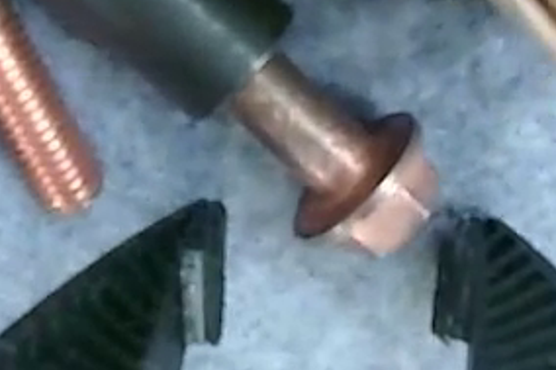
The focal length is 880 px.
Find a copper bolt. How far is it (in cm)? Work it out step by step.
Position in the image: (369, 179)
Edge pixels: (238, 120), (429, 211)
Apparent size = √((429 - 238)² + (211 - 120)²) = 212 px
True size ≈ 2.5 cm
Depth = focal length · true size / apparent size = 880 · 2.5 / 212 = 10.4 cm
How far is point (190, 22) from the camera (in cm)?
9.6
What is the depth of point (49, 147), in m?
0.11
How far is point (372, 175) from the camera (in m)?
0.10
